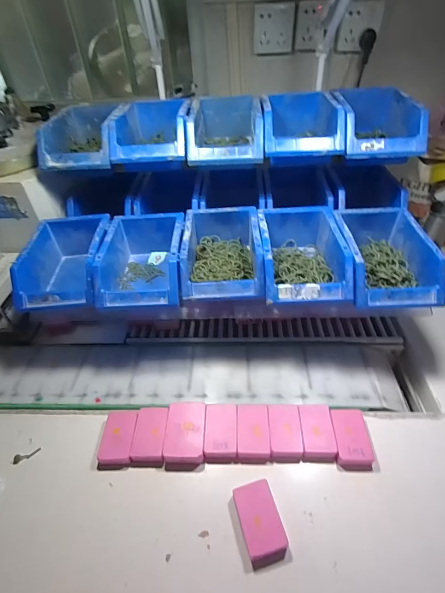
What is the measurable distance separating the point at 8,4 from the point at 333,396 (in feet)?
3.753

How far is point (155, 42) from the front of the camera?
1.827 feet

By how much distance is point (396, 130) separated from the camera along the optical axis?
551mm

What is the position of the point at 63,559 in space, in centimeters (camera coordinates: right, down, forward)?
(-18.1, 30.0, 36.8)

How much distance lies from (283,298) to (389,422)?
0.231 m

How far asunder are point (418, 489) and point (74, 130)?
0.798m

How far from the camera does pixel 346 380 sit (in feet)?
1.636

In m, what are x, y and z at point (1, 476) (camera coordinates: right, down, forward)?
(-0.294, 0.240, 0.430)

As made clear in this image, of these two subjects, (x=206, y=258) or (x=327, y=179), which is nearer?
(x=206, y=258)

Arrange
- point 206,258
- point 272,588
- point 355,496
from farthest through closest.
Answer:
1. point 206,258
2. point 355,496
3. point 272,588

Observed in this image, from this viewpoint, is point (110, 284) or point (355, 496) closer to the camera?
point (355, 496)

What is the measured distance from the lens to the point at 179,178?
74.3 centimetres

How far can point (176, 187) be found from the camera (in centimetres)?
74.9

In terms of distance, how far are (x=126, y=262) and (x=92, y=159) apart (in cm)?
17.6

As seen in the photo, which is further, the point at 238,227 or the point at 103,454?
the point at 238,227

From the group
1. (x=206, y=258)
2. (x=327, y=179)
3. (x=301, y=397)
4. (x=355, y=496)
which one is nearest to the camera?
(x=355, y=496)

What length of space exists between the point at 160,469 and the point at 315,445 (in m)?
0.209

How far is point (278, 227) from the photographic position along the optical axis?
22.59 inches

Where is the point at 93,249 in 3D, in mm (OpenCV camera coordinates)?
(-196, -71, 489)

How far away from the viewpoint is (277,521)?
14.45 inches

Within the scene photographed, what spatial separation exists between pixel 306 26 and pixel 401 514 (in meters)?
0.915

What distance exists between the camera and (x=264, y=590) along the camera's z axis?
340mm

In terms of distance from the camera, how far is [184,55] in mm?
875
